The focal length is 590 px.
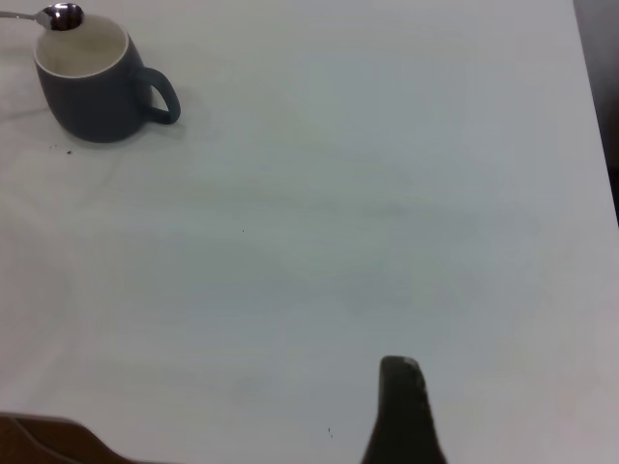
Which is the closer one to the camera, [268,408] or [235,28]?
[268,408]

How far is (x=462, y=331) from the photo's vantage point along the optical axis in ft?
1.612

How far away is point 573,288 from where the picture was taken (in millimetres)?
512

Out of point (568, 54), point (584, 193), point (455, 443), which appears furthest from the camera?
point (568, 54)

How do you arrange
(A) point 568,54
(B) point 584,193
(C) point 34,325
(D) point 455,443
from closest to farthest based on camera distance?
1. (D) point 455,443
2. (C) point 34,325
3. (B) point 584,193
4. (A) point 568,54

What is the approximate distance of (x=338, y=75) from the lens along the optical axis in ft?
2.055

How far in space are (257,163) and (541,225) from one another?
27.0cm

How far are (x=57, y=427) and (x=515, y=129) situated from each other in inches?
19.53

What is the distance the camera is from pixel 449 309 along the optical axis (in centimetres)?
50.0

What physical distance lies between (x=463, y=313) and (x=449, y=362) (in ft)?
0.149

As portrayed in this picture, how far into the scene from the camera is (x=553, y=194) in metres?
0.559

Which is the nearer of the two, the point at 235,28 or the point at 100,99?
the point at 100,99

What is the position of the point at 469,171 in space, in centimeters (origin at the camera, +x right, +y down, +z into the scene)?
(15.9, -6.3, 57.0)

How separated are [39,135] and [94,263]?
0.518 feet

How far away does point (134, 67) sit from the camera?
0.531 m

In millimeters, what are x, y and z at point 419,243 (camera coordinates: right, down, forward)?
(104, 6, 531)

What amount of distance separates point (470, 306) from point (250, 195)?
22.2cm

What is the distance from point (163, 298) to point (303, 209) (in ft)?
0.488

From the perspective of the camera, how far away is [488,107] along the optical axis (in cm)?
60.9

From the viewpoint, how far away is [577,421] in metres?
0.458

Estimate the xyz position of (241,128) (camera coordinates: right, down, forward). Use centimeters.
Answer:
(-6.3, -10.9, 59.0)

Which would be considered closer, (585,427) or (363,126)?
(585,427)

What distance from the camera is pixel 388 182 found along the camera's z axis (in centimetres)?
56.2
